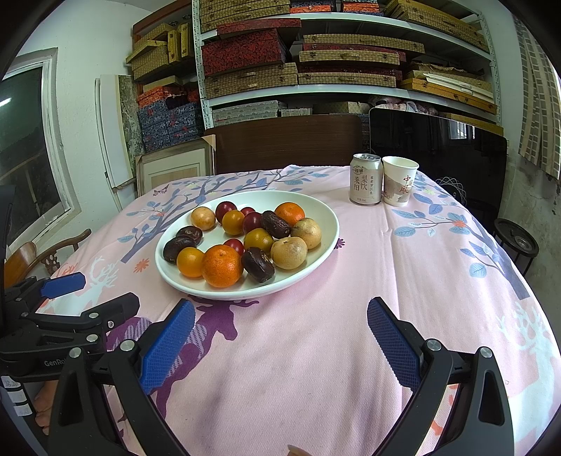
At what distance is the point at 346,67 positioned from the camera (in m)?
0.86

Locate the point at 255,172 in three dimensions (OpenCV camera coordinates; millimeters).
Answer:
(-76, -195, 607)

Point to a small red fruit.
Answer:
[247,211]

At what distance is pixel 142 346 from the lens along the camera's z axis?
2.40 inches

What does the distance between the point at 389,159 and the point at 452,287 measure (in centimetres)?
27.6

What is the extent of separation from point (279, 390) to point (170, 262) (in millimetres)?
206

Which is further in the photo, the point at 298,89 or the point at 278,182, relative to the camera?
the point at 298,89

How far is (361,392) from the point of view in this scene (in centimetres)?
12.8

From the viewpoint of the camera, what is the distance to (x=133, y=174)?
125.1 cm

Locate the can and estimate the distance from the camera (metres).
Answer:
[365, 179], 0.359 metres

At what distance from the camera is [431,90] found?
0.72 metres

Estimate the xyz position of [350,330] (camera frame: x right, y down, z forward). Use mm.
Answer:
(64, 84, 180)

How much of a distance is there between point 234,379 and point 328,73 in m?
1.24

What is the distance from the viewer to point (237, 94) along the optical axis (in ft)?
3.24

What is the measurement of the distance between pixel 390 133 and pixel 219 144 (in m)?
0.93

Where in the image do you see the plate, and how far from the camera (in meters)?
[315,210], 0.328 meters

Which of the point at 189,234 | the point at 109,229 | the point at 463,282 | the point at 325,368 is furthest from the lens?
the point at 109,229

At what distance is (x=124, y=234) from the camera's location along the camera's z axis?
38.5 cm

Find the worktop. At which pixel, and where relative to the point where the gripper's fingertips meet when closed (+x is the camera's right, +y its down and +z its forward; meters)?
(438, 280), offset (0.180, 0.011, 0.071)

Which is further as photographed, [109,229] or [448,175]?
[448,175]

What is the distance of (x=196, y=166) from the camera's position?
1.16m
